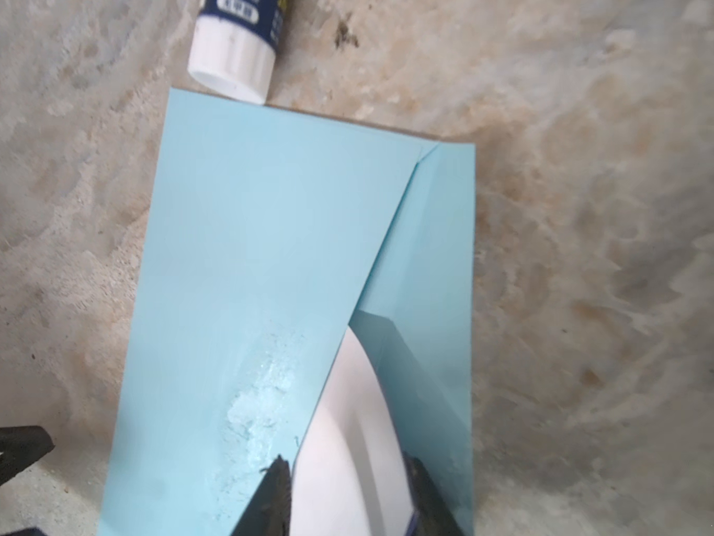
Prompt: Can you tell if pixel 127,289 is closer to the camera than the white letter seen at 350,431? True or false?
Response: false

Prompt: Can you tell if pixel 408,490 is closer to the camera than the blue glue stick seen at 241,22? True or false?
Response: true

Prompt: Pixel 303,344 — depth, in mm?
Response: roughly 127 mm

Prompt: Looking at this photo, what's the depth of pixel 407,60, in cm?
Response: roughly 11.2 cm

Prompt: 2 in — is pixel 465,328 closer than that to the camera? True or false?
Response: false

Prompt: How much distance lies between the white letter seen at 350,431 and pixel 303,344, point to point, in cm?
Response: roughly 3.7 cm

